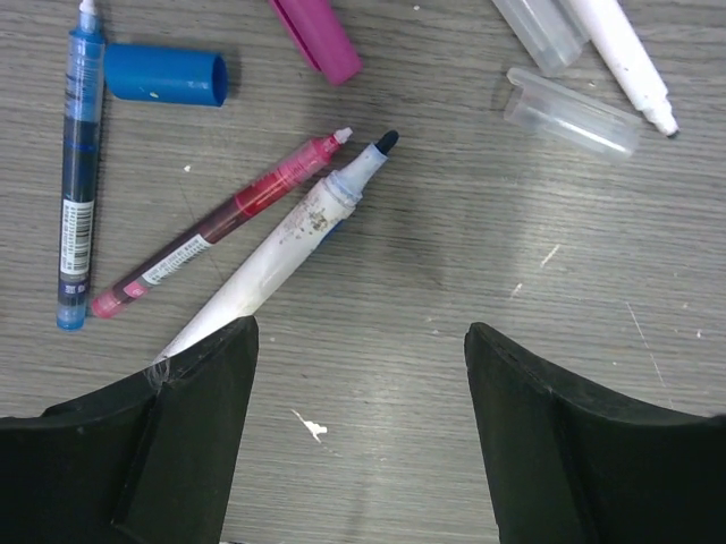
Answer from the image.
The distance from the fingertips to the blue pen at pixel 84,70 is 11.3 centimeters.
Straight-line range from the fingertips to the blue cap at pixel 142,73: 9.8 centimeters.
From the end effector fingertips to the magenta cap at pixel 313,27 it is 9.0 centimeters.
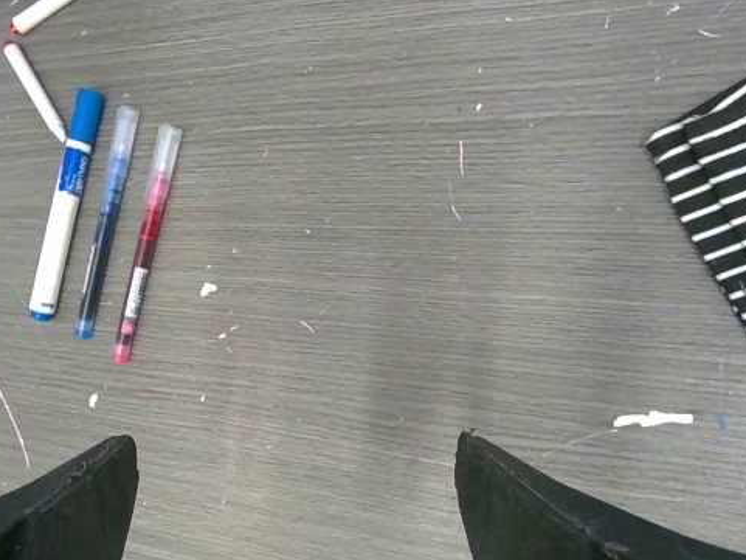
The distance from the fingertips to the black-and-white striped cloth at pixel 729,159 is 23.2 centimeters.
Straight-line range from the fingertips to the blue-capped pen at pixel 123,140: 28.1 centimeters.
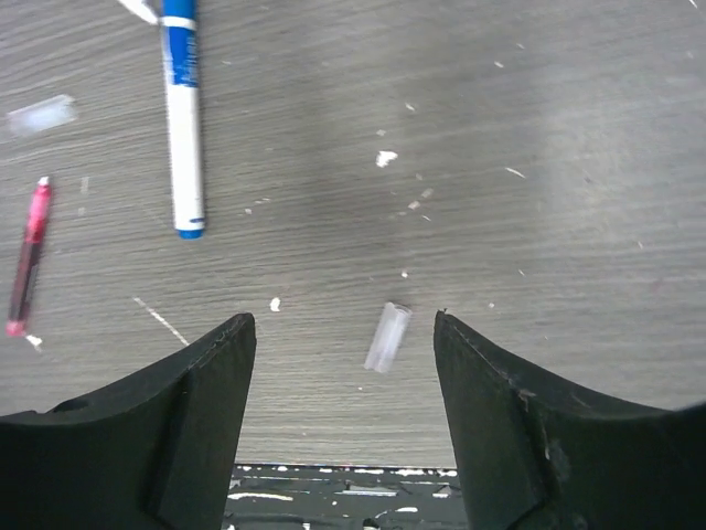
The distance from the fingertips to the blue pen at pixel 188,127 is 14.7 centimeters.
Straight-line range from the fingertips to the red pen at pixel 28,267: 25.2 centimeters.
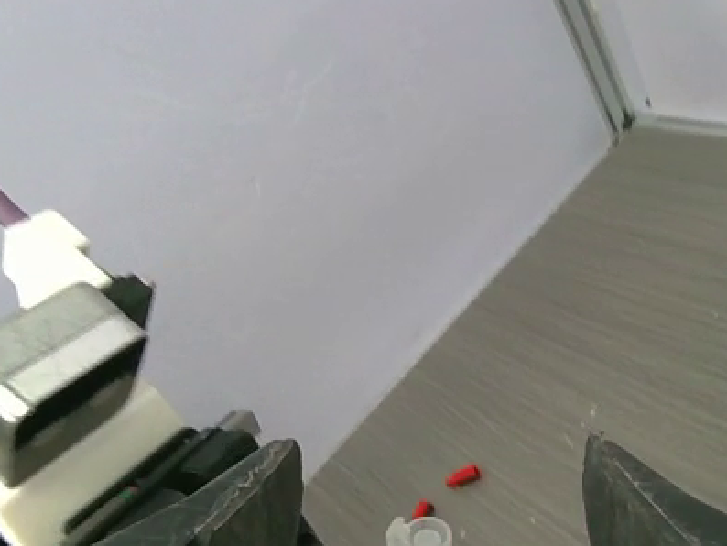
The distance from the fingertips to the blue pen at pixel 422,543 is 2.7 centimeters.
